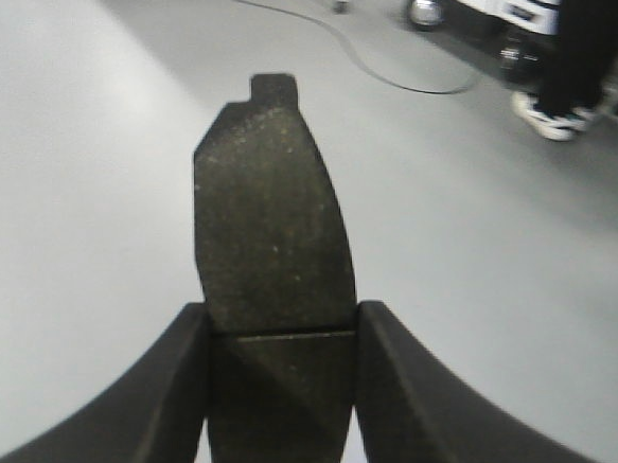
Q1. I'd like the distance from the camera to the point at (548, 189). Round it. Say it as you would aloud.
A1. Five feet.

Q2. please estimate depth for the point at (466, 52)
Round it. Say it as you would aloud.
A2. Seven feet.

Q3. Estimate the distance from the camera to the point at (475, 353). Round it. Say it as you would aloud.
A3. Four feet.

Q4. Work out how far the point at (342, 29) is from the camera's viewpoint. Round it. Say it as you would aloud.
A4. Eight feet.

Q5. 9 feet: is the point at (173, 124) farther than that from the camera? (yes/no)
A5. No.

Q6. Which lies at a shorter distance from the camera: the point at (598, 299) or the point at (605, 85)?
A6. The point at (598, 299).

